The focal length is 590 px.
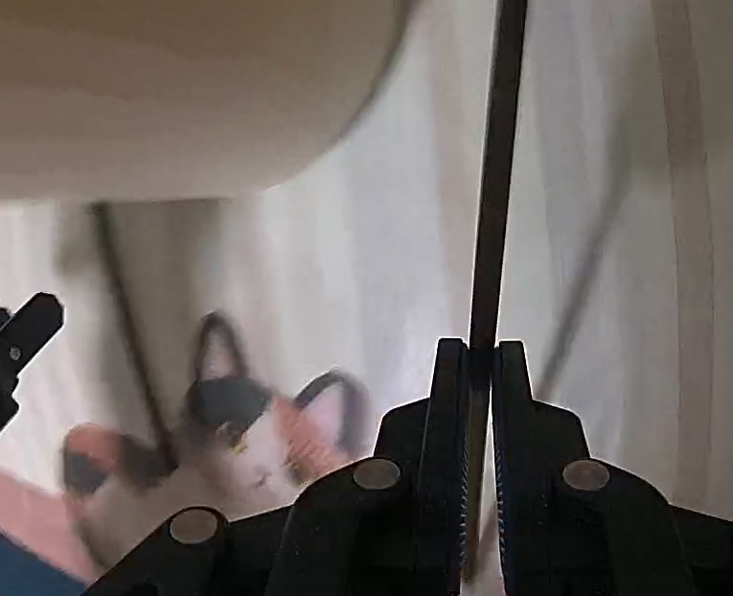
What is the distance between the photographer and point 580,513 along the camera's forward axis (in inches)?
2.91

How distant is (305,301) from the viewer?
0.253m

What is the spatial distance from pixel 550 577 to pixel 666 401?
0.149 meters

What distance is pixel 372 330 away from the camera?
24.2cm

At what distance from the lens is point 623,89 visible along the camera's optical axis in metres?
0.177

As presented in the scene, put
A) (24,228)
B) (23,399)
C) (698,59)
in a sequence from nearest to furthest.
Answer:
(698,59) < (24,228) < (23,399)

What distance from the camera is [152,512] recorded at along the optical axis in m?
0.331

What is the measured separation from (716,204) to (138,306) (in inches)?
10.74

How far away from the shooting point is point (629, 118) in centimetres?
17.8

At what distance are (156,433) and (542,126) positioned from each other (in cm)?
25.8

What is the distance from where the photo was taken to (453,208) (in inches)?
8.43

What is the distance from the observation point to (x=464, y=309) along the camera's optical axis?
221 millimetres

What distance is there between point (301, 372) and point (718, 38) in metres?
0.215

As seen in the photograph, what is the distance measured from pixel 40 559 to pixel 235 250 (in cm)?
40.9

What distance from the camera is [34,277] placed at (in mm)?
348

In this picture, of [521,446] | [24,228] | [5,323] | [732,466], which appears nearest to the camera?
[521,446]

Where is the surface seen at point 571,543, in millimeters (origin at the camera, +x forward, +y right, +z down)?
(72, 26, 34)

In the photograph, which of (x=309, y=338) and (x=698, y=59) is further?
(x=309, y=338)

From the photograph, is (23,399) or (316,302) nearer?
(316,302)

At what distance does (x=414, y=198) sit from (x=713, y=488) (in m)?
0.162

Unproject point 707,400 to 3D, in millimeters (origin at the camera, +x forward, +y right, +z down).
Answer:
(185, 120, 41)

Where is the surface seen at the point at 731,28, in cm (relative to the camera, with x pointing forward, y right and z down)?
(15.4, 12.0, -8.8)

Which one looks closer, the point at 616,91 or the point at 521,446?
the point at 521,446
